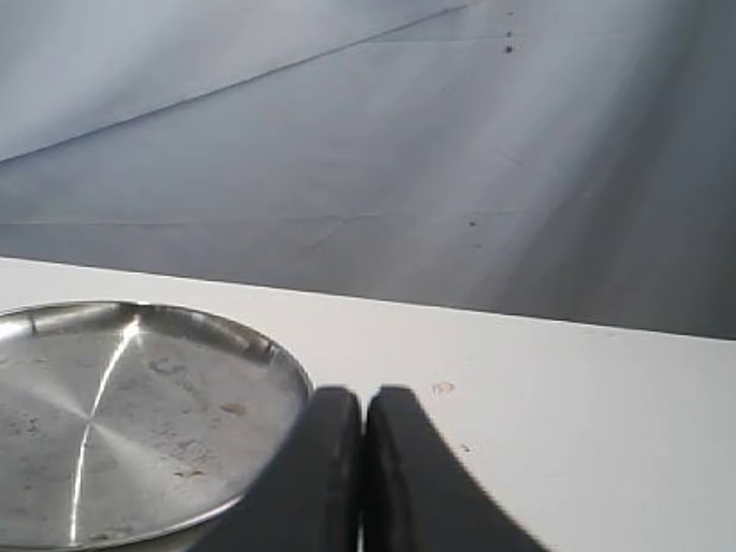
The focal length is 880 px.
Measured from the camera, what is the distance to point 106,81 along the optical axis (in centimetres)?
120.2

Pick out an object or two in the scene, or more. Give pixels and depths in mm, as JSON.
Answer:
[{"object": "plate", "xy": [68, 420], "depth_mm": 523}]

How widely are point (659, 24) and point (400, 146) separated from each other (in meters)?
0.38

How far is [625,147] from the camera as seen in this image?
1259 millimetres

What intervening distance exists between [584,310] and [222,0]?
701 millimetres

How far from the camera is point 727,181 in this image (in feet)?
4.11

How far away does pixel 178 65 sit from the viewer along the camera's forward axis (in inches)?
47.15

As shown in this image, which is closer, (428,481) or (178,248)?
(428,481)

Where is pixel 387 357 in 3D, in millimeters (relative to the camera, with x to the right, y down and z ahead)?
(14, 59, 644)

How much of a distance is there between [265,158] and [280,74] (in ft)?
0.41

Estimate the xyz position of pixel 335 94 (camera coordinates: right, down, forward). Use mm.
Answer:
(-45, -255, 1231)

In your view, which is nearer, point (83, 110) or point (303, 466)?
point (303, 466)

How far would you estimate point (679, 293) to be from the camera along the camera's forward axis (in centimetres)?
133.0

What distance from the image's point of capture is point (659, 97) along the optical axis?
1.23 meters

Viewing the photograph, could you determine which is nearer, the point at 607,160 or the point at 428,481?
the point at 428,481

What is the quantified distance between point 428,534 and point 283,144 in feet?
3.95

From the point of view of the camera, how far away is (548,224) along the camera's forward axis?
1.32m

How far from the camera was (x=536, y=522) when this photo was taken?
1.594ft
